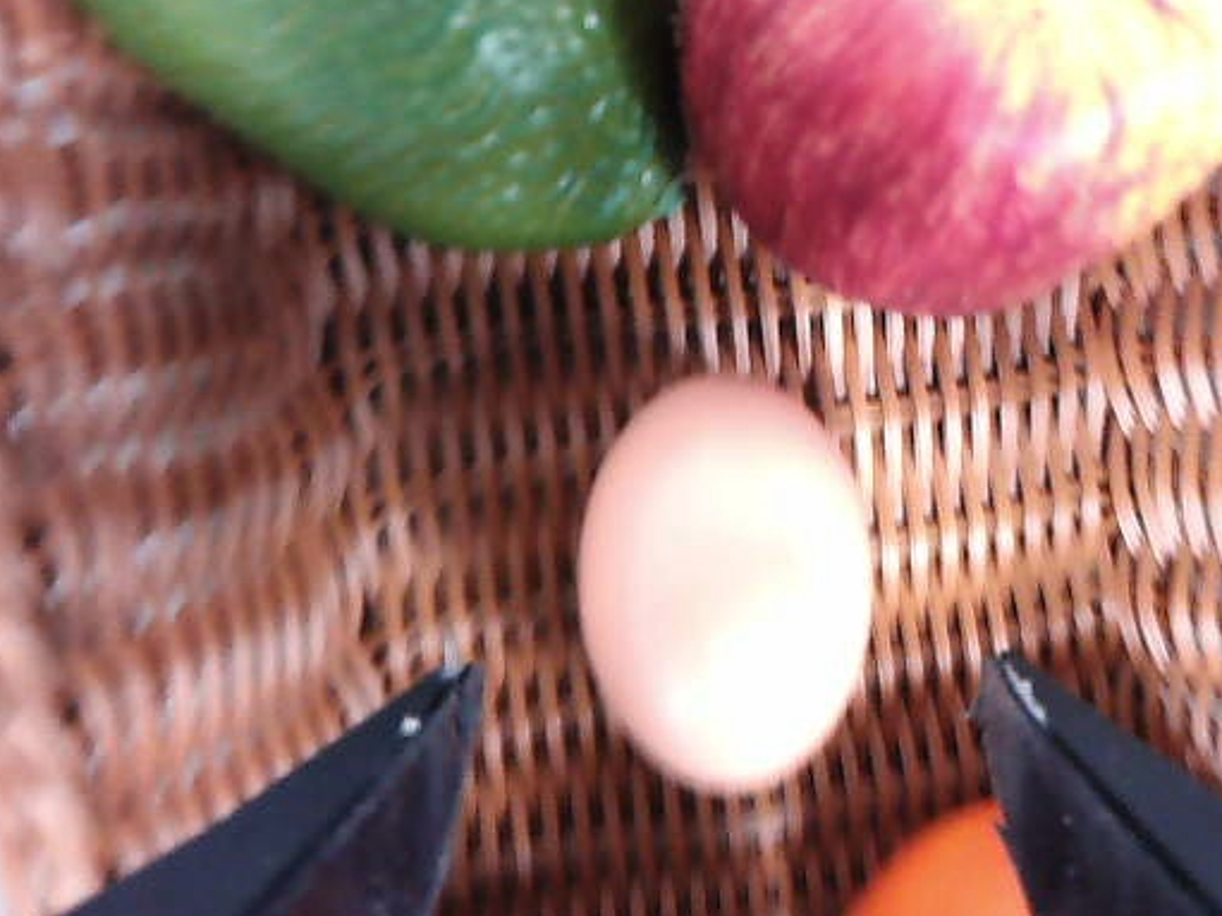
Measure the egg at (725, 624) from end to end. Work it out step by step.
Physical size ≈ 5.9 cm
Opposite edges: (725, 379), (725, 792)
Size in the image = 792 − 379 = 413 px
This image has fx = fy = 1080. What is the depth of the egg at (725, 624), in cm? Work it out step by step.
Distance from the camera = focal length × physical size ÷ size in the image = 1080 × 5.9 ÷ 413 = 15.4 cm
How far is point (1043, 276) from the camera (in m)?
0.131
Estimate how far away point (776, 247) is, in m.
0.143
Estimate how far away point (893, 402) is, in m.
0.184
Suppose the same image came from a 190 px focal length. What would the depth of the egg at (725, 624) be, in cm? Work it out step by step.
Distance from the camera = focal length × physical size ÷ size in the image = 190 × 5.9 ÷ 413 = 2.7 cm
